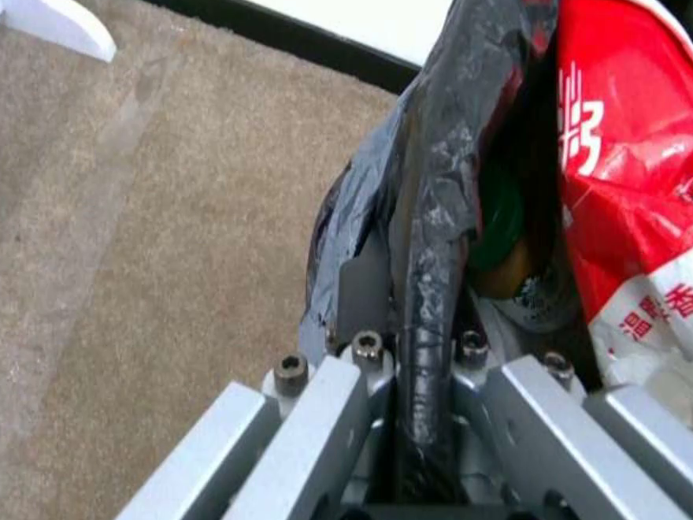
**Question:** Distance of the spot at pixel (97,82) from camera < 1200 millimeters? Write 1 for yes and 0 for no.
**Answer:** 1

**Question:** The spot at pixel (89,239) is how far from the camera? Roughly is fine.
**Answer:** I'd say 467 millimeters.

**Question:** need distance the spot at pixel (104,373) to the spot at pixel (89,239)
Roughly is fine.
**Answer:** ~129 millimeters

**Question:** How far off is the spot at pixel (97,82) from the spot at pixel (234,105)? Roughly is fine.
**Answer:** approx 186 millimeters

